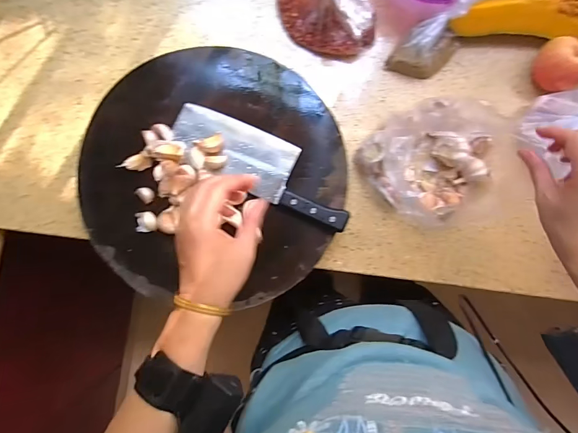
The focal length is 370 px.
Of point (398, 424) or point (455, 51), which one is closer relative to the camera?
point (398, 424)

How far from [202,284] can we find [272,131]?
0.262 m

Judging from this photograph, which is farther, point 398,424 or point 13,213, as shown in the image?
point 13,213

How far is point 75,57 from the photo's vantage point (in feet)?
1.926

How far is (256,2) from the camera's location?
58.2 centimetres

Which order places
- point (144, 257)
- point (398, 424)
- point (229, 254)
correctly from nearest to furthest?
point (398, 424) → point (229, 254) → point (144, 257)

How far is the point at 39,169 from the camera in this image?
0.583m

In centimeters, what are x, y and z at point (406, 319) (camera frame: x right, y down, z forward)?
(13.6, 11.7, 42.5)

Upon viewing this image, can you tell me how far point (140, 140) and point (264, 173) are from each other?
0.179 m

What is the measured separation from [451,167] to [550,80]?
201 millimetres

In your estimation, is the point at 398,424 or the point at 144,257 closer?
the point at 398,424

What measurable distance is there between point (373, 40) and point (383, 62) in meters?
0.038

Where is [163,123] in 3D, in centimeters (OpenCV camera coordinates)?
(-17.4, -13.3, 53.4)

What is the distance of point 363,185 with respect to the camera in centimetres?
56.4

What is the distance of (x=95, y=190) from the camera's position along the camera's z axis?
0.528 m

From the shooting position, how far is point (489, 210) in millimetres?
565

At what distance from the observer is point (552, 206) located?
337 mm

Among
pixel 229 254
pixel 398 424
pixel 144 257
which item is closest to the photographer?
pixel 398 424

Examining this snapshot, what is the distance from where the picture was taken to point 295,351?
0.441m

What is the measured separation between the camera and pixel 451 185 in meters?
0.558

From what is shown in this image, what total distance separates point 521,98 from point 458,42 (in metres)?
0.142

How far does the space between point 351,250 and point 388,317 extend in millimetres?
149

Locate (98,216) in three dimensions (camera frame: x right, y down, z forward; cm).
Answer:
(-25.6, -0.2, 53.2)
